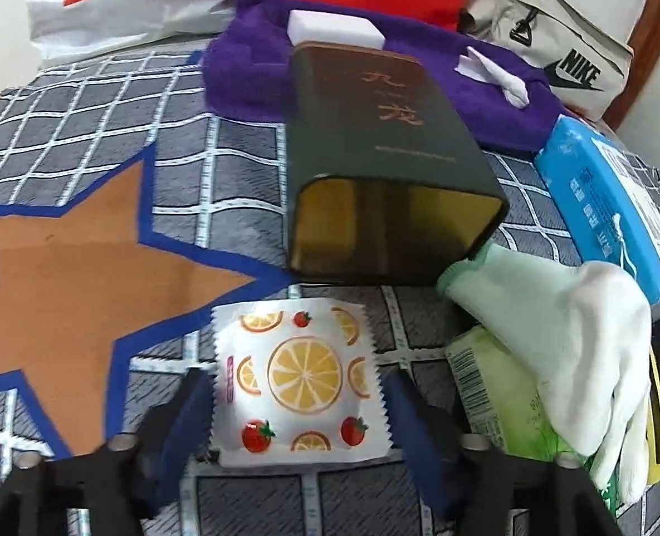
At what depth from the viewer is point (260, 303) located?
133 mm

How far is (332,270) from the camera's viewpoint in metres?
0.14

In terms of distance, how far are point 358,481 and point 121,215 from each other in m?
0.16

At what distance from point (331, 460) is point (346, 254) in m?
0.08

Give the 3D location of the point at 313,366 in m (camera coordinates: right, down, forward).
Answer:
(-0.005, 0.035, 0.119)

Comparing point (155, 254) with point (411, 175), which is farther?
point (155, 254)

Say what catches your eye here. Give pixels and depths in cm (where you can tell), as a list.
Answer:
- dark green tin (387, 163): 10.5 cm
- white glove (594, 347)
- blue tissue pack (610, 202)
- brown star (81, 291): 12.2 cm
- small white sachet (301, 383): 11.5 cm
- grey checked cover (248, 525): 9.0 cm

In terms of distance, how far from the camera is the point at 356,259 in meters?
0.14

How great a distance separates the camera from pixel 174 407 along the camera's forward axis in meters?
0.08

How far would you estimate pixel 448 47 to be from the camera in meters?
0.33

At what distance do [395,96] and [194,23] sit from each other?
0.26m

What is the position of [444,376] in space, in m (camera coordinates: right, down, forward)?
(0.049, 0.045, 0.134)

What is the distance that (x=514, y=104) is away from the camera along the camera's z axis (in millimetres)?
298

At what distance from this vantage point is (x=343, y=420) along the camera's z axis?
4.41 inches

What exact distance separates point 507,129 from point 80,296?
0.29m

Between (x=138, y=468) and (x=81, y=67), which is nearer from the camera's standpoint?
(x=138, y=468)

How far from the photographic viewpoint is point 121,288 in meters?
0.13

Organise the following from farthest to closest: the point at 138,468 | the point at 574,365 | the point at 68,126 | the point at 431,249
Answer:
the point at 68,126
the point at 431,249
the point at 574,365
the point at 138,468
